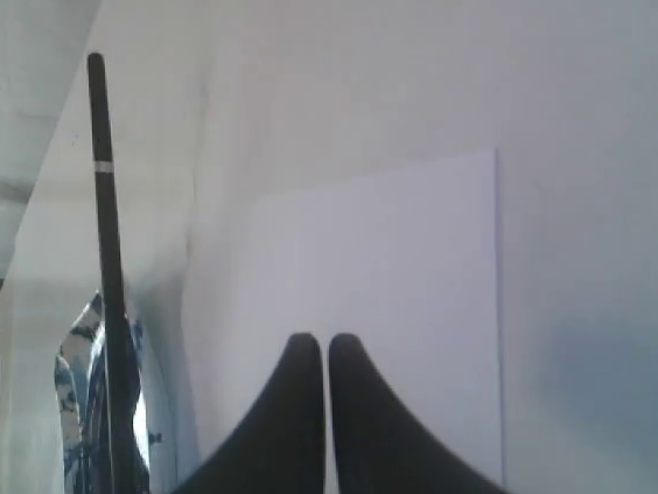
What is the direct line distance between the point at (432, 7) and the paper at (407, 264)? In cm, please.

7.0 cm

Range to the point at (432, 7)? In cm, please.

15.6 cm

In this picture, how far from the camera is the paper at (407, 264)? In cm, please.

16.1 cm

